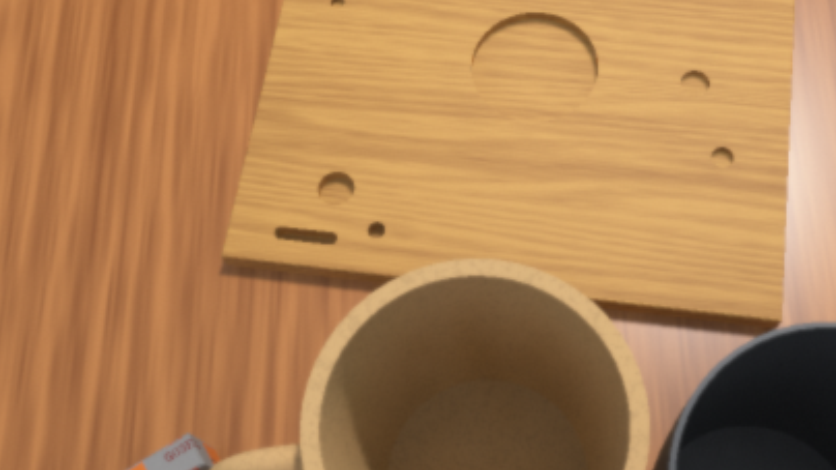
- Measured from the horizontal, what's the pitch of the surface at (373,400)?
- 86°.
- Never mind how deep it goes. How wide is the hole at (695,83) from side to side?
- 0.5 inches.
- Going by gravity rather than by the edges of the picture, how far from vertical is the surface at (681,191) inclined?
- 90°.
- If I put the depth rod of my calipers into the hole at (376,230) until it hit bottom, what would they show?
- 0.2 inches.
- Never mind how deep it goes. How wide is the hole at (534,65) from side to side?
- 2.0 inches.
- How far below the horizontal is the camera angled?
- 66°.
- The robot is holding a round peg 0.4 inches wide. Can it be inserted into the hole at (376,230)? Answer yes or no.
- No.
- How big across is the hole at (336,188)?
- 0.6 inches.
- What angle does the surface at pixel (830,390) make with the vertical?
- 3°.
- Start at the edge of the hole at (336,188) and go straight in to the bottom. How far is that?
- 0.2 inches.
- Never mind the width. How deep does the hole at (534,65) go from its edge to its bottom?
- 0.2 inches.
